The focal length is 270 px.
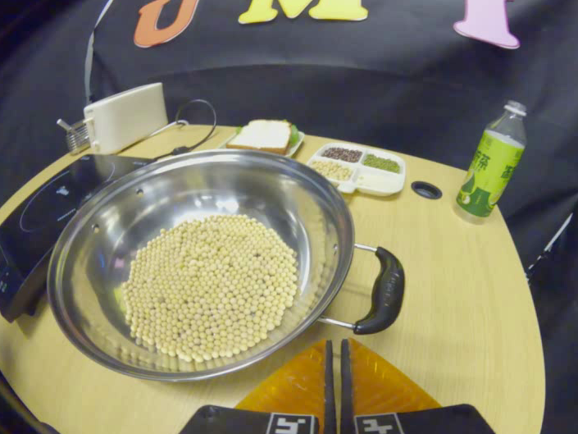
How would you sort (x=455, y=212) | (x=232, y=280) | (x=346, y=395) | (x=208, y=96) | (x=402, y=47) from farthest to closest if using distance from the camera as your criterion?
(x=208, y=96)
(x=402, y=47)
(x=455, y=212)
(x=232, y=280)
(x=346, y=395)

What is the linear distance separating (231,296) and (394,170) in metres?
0.35

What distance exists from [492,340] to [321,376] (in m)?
0.19

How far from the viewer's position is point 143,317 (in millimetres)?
191

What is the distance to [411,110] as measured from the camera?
54.4cm

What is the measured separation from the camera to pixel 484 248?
0.884 ft

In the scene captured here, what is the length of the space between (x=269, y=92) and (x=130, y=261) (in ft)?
1.96

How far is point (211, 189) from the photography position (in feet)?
0.99

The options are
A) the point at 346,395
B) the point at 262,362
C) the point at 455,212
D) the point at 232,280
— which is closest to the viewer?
the point at 346,395

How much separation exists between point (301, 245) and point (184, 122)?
63.3cm

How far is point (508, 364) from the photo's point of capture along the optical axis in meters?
0.14

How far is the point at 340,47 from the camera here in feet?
1.69

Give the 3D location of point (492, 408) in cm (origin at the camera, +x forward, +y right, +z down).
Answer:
(10.7, 15.8, 17.6)

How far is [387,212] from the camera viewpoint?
1.103ft

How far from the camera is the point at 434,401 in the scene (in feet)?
0.21

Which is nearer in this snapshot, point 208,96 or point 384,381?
point 384,381

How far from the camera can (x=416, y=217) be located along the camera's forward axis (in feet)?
1.07

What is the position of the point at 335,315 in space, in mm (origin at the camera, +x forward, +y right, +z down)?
(212, 39, 97)

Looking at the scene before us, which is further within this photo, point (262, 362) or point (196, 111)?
point (196, 111)

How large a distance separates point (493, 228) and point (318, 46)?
1.993 ft

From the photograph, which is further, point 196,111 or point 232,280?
point 196,111

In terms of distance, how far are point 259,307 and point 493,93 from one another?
695 mm

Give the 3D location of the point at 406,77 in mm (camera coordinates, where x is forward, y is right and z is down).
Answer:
(500, 257, -388)
